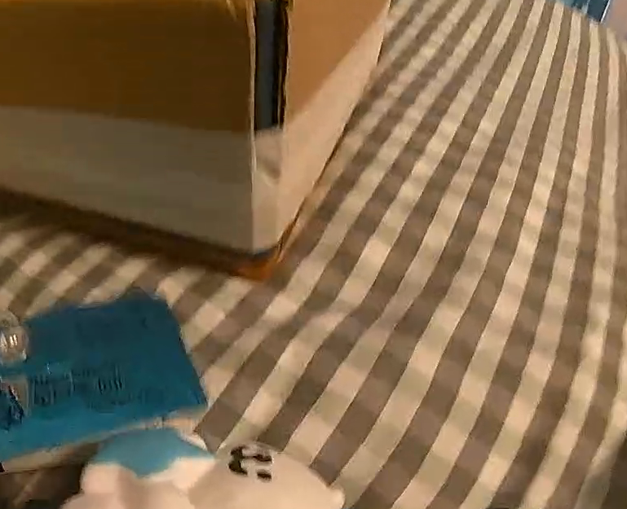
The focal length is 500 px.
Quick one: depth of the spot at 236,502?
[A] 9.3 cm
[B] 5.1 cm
A
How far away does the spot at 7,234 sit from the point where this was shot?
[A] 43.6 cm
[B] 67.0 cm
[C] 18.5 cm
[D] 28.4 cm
C
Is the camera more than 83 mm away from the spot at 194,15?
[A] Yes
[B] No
A
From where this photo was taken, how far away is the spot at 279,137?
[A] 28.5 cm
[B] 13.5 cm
B
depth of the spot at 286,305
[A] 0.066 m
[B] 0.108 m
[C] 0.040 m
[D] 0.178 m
D
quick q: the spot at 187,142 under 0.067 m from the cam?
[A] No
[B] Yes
A
